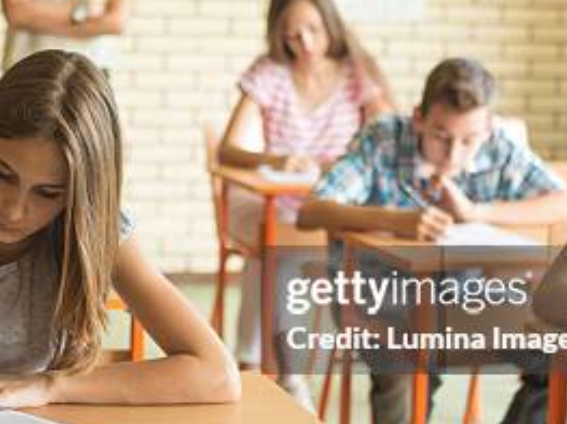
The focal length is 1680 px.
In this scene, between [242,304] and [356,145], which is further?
[242,304]

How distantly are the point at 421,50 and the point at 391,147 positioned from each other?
3593 mm

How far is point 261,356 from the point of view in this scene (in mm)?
5463

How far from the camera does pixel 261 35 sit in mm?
7815

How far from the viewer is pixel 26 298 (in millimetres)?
2602

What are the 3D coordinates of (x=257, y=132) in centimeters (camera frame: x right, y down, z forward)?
(-9, -27, 567)

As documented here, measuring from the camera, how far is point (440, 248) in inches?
162

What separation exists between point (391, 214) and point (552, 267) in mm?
881

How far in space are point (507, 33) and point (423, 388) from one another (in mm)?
4616

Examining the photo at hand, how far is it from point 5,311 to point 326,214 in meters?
1.90

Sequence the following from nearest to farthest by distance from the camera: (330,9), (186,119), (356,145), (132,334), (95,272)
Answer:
(95,272)
(132,334)
(356,145)
(330,9)
(186,119)

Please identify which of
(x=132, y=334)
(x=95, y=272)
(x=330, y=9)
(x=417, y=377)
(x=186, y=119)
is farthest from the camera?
(x=186, y=119)

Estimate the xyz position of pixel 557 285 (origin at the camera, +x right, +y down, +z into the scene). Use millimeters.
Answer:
(540, 144, 3393)

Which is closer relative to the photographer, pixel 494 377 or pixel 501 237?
pixel 501 237

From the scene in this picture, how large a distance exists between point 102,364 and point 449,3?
5663 mm

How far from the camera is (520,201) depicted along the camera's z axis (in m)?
4.59

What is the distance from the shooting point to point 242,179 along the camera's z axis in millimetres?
5218

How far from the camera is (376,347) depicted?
454 centimetres

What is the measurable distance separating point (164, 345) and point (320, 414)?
8.44ft

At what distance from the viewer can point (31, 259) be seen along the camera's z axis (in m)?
2.60

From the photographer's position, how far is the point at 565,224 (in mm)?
4554

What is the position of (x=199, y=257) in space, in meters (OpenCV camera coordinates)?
(-0.39, 0.21, 7.82)

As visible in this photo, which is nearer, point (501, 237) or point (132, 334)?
point (132, 334)
